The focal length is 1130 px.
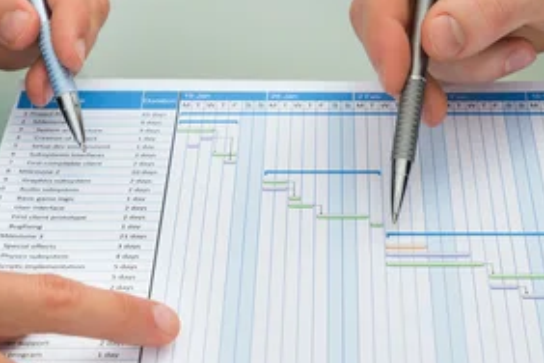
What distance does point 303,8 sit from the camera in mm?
811

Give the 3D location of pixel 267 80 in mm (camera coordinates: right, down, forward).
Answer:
(-3, -65, 720)

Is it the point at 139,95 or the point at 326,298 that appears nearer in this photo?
the point at 326,298

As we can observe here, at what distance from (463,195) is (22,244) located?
245 millimetres

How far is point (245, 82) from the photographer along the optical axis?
2.35ft

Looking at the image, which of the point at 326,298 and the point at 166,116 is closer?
the point at 326,298

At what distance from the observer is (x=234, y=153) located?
0.66 m

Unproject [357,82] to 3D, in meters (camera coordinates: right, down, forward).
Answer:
(0.05, -0.06, 0.71)

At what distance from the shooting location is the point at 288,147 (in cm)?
67

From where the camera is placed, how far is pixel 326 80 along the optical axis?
0.72 metres

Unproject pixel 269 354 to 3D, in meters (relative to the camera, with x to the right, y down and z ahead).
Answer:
(0.00, 0.09, 0.56)

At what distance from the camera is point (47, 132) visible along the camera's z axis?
0.68m

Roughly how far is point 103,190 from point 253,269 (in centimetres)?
10

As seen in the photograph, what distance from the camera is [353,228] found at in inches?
24.4

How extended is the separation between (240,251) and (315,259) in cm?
4

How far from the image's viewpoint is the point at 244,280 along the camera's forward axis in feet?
1.95

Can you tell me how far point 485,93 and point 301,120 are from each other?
4.6 inches

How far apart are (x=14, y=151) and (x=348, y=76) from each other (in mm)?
216

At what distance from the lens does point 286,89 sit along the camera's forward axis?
0.71 metres
